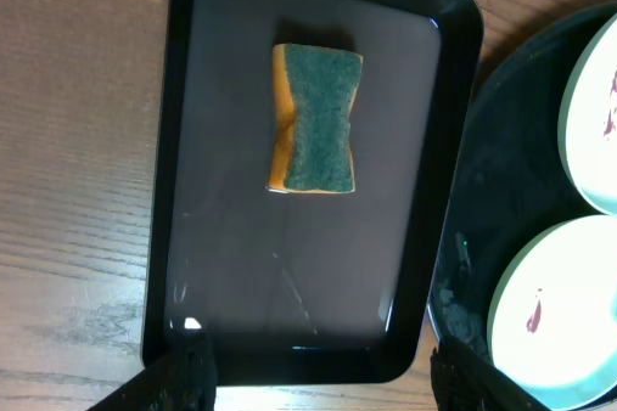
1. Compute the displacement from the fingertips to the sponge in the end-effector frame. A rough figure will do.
Left by 1 cm; up by 2 cm; forward by 18 cm
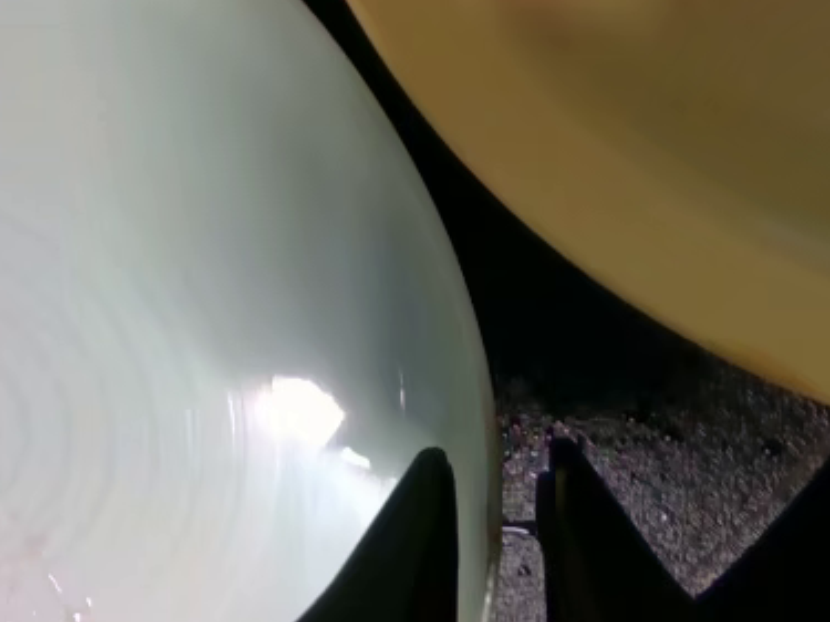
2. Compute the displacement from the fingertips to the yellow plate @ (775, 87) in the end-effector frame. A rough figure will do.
Right by 4 cm; up by 5 cm; forward by 2 cm
